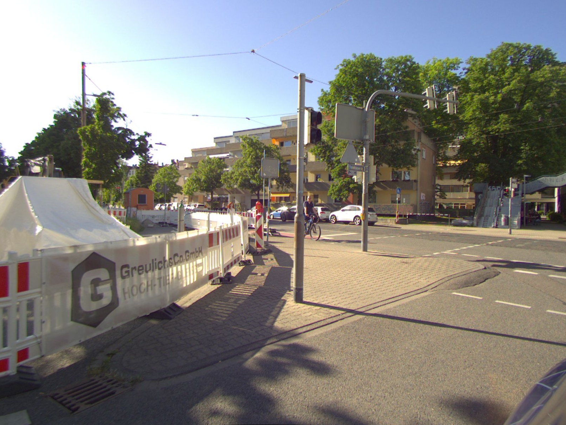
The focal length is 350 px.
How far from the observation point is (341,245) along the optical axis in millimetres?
13150

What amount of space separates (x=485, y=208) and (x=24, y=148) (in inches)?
1999

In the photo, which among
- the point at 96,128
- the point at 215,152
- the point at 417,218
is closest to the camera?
the point at 96,128

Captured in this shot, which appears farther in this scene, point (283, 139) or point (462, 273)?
point (283, 139)

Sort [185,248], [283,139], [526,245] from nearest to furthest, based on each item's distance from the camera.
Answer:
[185,248] < [526,245] < [283,139]

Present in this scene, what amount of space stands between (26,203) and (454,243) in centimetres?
1549

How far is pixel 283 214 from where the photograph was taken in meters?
33.3

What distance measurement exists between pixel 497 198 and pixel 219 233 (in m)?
38.4

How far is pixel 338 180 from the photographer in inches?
1666

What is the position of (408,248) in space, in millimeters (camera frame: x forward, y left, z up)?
(12735, -4428, -1209)

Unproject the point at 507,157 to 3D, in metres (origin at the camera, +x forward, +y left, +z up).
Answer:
(43.60, -26.93, 6.41)

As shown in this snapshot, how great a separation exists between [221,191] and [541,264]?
2591 inches

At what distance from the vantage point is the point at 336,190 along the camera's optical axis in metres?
39.2

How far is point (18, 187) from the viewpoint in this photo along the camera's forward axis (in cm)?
1072

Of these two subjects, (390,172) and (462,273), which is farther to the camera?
(390,172)

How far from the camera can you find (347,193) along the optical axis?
3769 centimetres

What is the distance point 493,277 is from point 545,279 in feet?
3.22

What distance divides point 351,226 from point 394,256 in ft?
47.6

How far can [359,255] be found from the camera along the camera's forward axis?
10086 mm

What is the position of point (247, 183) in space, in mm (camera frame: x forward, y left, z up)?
(46152, 4685, 3652)

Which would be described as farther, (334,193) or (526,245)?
(334,193)

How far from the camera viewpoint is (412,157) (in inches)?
1493

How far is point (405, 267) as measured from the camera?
8401mm
